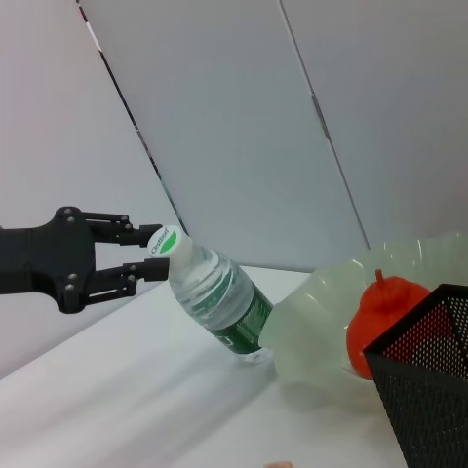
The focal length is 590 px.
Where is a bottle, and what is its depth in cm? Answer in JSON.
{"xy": [211, 287], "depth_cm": 47.9}
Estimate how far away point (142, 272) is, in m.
0.444
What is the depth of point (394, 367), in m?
0.291
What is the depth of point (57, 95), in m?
0.833
